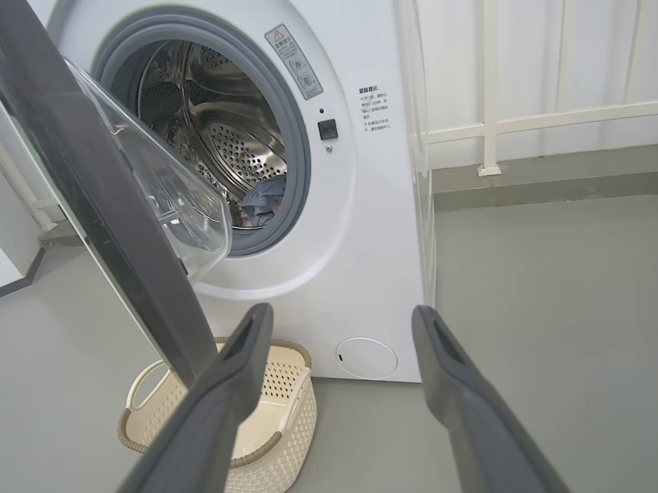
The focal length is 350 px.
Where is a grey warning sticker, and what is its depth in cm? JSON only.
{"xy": [294, 60], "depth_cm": 37.5}
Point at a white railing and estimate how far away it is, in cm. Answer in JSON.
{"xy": [589, 114], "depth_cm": 99.9}
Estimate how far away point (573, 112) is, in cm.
100.6
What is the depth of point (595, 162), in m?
1.042
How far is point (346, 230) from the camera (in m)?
0.456
